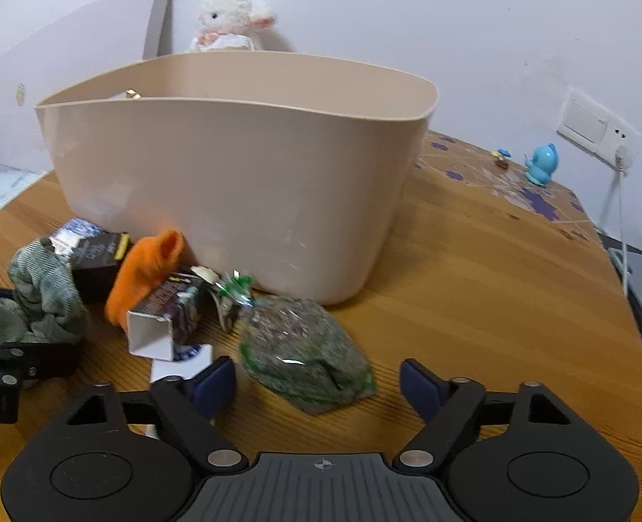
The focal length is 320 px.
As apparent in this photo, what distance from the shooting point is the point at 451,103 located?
482mm

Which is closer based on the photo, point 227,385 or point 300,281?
point 227,385

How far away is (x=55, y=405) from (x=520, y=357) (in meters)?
0.293

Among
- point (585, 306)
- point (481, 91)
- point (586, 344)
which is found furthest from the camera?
point (481, 91)

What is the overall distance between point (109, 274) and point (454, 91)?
1.808 feet

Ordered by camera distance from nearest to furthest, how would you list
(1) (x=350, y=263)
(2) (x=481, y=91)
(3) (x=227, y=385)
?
1. (3) (x=227, y=385)
2. (1) (x=350, y=263)
3. (2) (x=481, y=91)

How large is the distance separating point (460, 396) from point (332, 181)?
0.092 m

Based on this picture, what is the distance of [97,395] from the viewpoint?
70mm

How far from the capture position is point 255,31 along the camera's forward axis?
1.491 ft

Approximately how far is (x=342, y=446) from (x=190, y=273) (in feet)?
0.418

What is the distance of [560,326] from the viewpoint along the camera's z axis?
0.685 feet

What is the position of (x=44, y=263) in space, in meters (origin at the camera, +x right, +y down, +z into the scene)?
(-0.148, -0.003, 0.128)

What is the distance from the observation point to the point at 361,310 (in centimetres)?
20.2

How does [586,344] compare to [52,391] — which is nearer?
[52,391]

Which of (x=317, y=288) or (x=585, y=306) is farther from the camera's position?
(x=585, y=306)

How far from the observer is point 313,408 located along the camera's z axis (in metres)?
0.144

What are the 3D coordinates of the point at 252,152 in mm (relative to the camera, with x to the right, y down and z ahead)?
(-28, -44, 126)

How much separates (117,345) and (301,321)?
113 mm

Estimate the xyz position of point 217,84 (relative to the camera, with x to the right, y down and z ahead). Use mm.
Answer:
(-114, -200, 314)

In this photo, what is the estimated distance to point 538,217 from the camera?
343mm

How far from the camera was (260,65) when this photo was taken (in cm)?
29.1

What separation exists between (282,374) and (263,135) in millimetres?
100

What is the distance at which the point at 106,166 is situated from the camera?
0.527 feet
